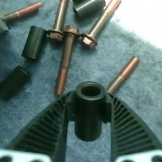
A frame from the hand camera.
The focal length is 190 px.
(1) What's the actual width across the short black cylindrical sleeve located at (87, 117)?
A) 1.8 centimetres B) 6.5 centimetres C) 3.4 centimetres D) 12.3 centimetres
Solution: A
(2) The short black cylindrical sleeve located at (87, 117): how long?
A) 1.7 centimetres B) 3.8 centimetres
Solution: B
